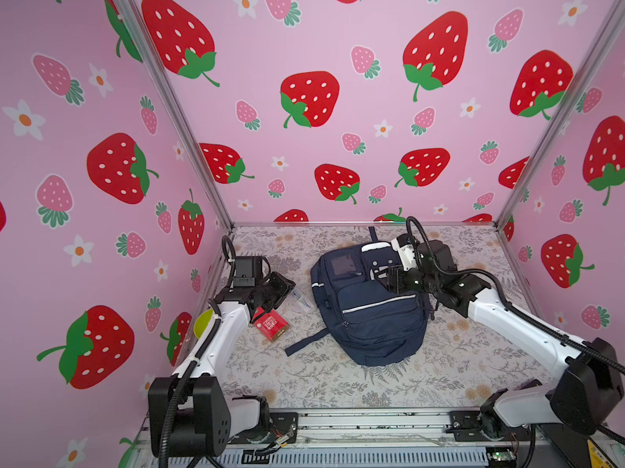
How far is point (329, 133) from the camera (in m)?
0.95
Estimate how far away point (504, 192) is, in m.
1.16
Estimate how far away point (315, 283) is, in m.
1.00
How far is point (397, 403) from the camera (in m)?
0.80
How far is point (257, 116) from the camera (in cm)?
92.9
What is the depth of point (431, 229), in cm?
123.5
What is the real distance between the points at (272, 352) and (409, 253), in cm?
52.7
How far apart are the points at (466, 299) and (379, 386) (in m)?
0.42
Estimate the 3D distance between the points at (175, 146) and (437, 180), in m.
0.93
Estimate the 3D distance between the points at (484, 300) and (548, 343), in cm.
12.0
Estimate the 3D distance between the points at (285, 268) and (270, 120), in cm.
52.4
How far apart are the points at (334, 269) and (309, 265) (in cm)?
11.5
